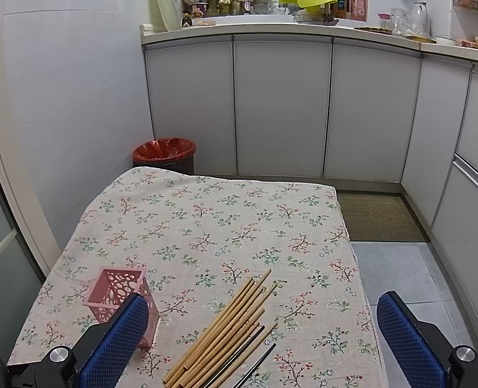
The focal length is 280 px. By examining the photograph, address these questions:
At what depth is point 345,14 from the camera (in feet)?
4.484

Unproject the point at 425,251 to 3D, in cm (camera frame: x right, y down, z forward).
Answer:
(73.8, 21.7, 92.5)

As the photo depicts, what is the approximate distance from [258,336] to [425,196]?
97.3 centimetres

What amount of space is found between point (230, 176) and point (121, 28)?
853 mm

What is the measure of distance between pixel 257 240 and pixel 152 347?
29.8 centimetres

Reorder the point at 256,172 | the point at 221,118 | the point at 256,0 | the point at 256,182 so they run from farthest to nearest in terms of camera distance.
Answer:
the point at 256,0 → the point at 256,172 → the point at 221,118 → the point at 256,182

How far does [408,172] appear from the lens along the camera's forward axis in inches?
45.65

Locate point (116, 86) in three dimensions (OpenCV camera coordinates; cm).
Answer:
(-47.2, -41.8, 95.5)

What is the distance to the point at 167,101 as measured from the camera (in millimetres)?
1222

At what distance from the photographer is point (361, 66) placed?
1015mm

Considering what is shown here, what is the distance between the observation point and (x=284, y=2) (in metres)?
1.161

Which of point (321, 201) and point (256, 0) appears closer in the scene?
point (321, 201)

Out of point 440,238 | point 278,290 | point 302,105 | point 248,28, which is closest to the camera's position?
point 278,290

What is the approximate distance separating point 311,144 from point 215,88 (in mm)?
491

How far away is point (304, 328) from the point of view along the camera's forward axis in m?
0.382

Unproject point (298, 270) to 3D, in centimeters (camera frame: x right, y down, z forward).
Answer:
(10.8, 14.0, 49.2)

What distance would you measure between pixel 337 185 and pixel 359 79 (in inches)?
20.43

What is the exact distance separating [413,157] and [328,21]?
0.848m

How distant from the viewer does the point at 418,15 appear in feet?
3.689

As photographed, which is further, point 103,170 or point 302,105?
point 302,105

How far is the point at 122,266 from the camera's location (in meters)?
0.523

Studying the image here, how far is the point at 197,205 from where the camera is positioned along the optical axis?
2.271 feet
